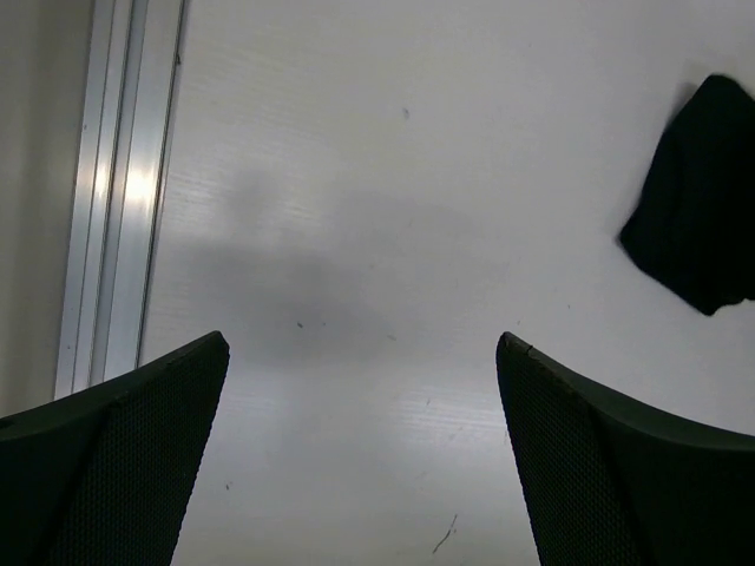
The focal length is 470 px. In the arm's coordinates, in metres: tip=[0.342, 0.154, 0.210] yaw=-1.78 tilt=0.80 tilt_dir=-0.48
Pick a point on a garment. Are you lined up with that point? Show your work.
Garment: pixel (688, 235)
Where the gripper would land, going straight down: (297, 277)
Gap right in the picture ≈ 0.349 m
Gap up in the picture ≈ 0.033 m
Picture right, in the arm's axes = (cos(yaw), sin(yaw)) = (cos(-1.78), sin(-1.78)) = (-0.208, -0.978)
Picture up, in the arm's axes = (-sin(yaw), cos(yaw)) = (0.978, -0.208)
Move = gap right × picture right + gap up × picture up = 0.349 × (-0.208, -0.978) + 0.033 × (0.978, -0.208) = (-0.040, -0.348) m
New position = tip + move = (0.342, 0.154) + (-0.040, -0.348) = (0.302, -0.194) m
Length of the move = √((-0.040)² + (-0.348)²) = 0.350 m
Lined up (within 0.02 m)? 0.350 ≥ 0.02, so no
